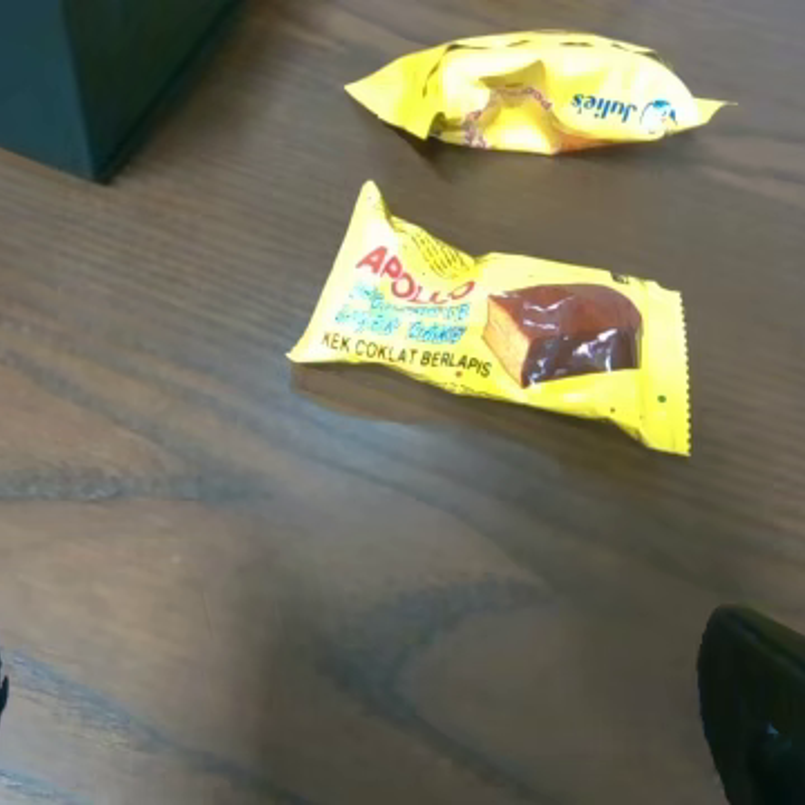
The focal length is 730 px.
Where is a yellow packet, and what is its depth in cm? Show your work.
Pixel: (555, 336)
Edges: (332, 272), (684, 356)
Span in pixels = √((684 − 332)² + (356 − 272)²) = 362 px
True span ≈ 10.2 cm
Depth = focal length × true span / span in pixels = 730 × 10.2 / 362 = 20.6 cm
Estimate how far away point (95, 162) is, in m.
0.220
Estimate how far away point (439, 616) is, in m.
0.181
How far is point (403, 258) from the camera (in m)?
0.195
